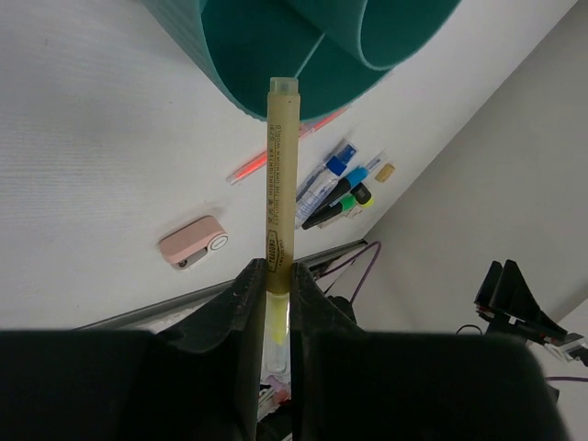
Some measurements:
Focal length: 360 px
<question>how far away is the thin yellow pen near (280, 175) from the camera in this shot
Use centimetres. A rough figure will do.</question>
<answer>12</answer>
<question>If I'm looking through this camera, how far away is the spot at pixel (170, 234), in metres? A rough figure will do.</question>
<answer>0.35</answer>
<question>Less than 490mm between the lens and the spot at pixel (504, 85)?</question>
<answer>nope</answer>
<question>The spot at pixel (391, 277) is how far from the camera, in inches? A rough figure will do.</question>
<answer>40</answer>
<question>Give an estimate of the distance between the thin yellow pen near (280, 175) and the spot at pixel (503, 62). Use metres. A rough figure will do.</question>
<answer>0.67</answer>
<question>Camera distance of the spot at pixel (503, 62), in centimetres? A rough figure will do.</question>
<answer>61</answer>
